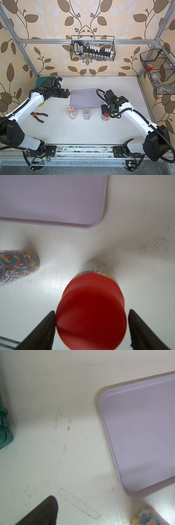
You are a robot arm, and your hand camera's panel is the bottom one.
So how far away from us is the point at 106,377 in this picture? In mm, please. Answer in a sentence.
The estimated depth of the point at 106,377 from the camera is 293 millimetres.

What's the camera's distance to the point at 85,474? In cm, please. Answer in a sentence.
The point at 85,474 lies at roughly 27.5 centimetres from the camera.

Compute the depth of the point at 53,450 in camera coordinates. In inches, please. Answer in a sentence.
From the viewpoint of this photo, the point at 53,450 is 11.2 inches away.

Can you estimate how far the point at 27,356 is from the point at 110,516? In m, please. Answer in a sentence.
The direct distance between the point at 110,516 and the point at 27,356 works out to 0.353 metres.

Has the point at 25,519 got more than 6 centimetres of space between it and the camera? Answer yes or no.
Yes

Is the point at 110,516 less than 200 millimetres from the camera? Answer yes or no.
No

